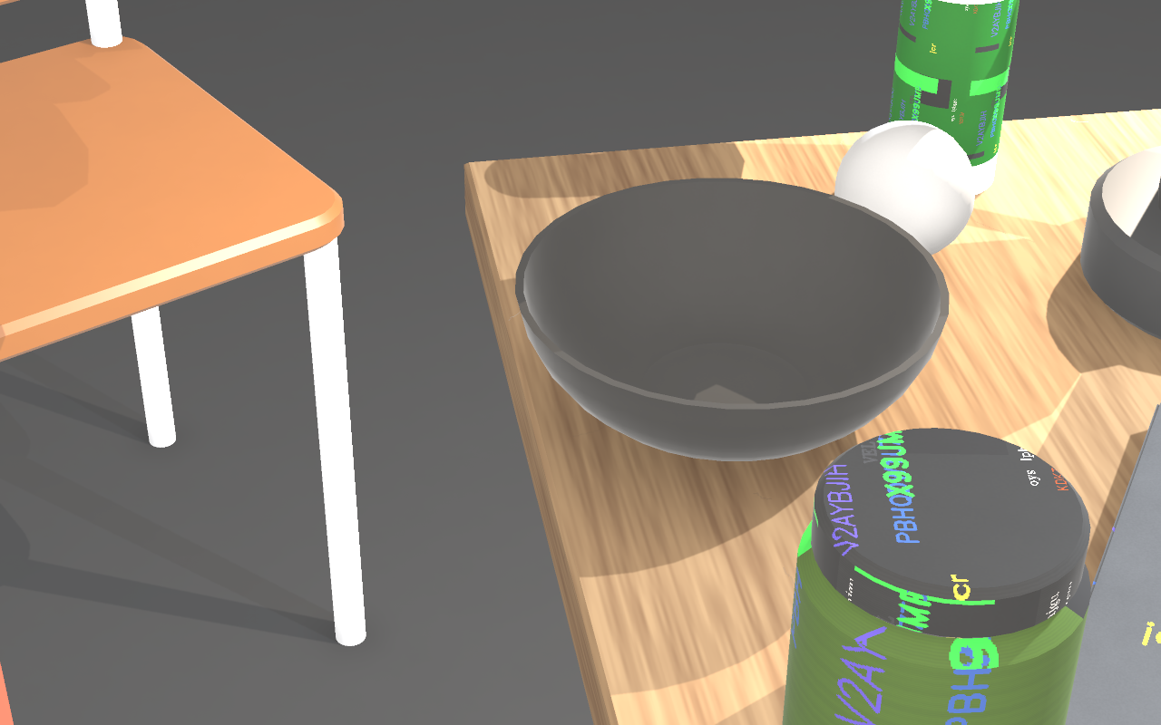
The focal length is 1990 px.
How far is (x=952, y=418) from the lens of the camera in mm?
727

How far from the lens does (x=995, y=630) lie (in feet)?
1.463

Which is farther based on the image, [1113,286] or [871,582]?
[1113,286]

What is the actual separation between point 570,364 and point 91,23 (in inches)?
50.14

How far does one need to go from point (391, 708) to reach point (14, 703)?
1.105 feet

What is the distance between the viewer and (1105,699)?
59.0cm

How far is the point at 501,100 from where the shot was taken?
2.753 meters

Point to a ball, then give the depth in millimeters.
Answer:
(911, 180), 781 millimeters

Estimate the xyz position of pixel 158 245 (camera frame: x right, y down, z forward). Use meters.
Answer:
(-0.327, -0.091, 1.538)

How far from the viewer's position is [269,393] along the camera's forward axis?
216.9 cm

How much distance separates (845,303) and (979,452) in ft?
0.909

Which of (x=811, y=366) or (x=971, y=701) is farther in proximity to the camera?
(x=811, y=366)

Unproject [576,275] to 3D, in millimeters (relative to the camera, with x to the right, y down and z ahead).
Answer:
(-2, -33, 751)

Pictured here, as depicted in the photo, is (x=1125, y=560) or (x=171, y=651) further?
(x=171, y=651)

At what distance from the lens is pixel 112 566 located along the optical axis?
1928 millimetres

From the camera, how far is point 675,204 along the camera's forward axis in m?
0.771

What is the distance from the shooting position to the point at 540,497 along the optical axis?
0.722 metres

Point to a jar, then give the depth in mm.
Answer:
(938, 586), 441 mm

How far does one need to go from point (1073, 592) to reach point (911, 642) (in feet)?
0.133
